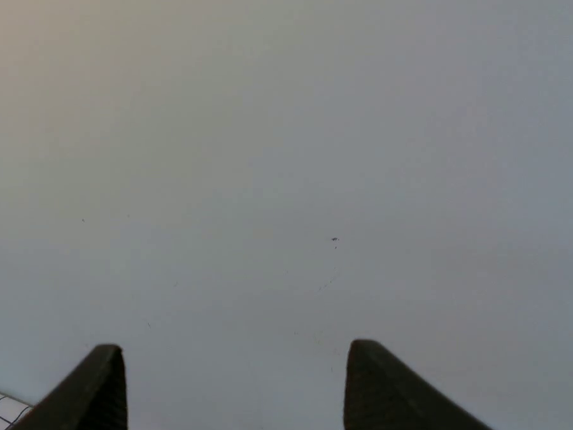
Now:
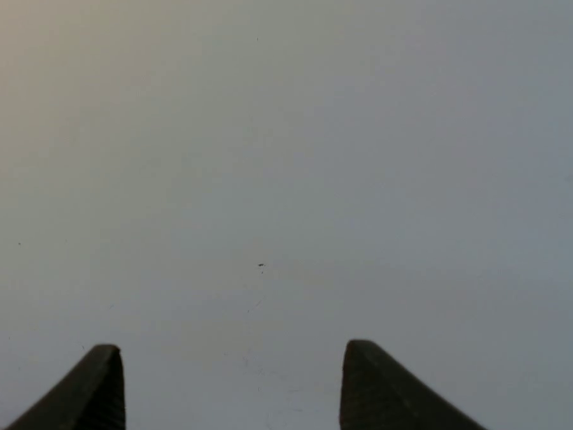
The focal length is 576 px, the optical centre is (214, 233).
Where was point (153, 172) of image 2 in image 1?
[216, 144]
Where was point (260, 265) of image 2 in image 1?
[334, 242]
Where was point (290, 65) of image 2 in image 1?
[368, 18]
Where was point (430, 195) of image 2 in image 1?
[534, 161]
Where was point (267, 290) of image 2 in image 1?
[341, 269]
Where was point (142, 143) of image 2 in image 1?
[204, 113]
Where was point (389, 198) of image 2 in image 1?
[484, 165]
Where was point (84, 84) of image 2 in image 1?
[142, 52]
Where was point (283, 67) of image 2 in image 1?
[361, 21]
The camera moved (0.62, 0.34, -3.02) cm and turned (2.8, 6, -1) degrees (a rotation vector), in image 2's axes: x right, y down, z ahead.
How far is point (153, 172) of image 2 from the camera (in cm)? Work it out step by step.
In image 1: (216, 144)
Lens distortion: small
Without the rotation = (216, 144) rotated by (-2.8, -6, 1) degrees = (157, 172)
Disparity in x = 157 - 153 = 4 px, too small to triangulate
Depth ~ 48.4 cm
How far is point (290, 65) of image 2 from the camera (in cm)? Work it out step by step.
In image 1: (368, 18)
Lens distortion: small
Without the rotation = (368, 18) rotated by (-2.8, -6, 1) degrees = (306, 56)
Disparity in x = 306 - 290 = 16 px
Pixels from centre = 306 - 214 = 92 px
Depth = (focal length * move right - pixels from centre * move ahead) / disparity = (576 * 0.62 - 92 * (-3.02)) / 16 = (357.12 - (-277.84)) / 16 = 634.96 / 16 = 39.7 cm
